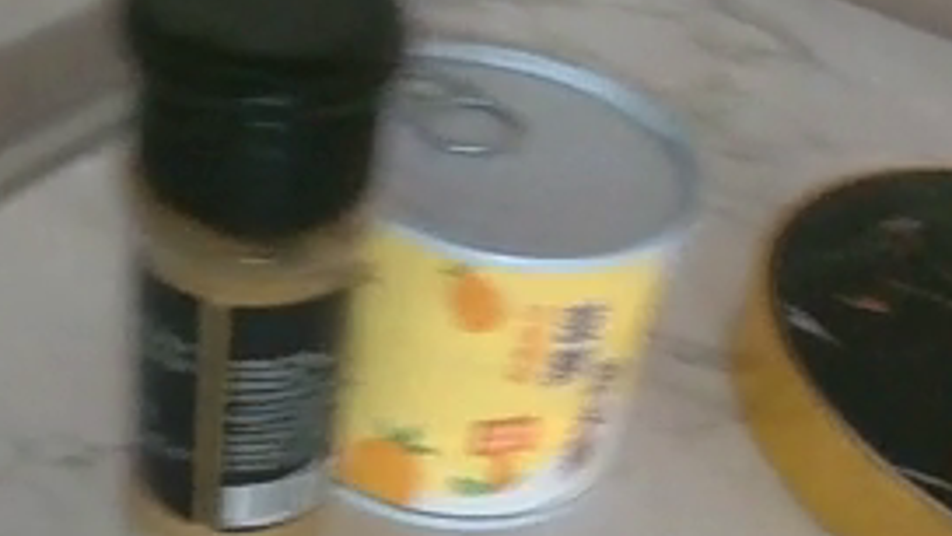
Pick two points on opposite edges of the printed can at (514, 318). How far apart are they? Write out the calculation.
True span ≈ 9.2 cm
Edges: (471, 528), (567, 65)
Span in the image = √((567 - 471)² + (528 - 65)²) = 473 px
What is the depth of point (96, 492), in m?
0.257
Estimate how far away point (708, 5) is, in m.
0.449
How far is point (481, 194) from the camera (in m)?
0.236
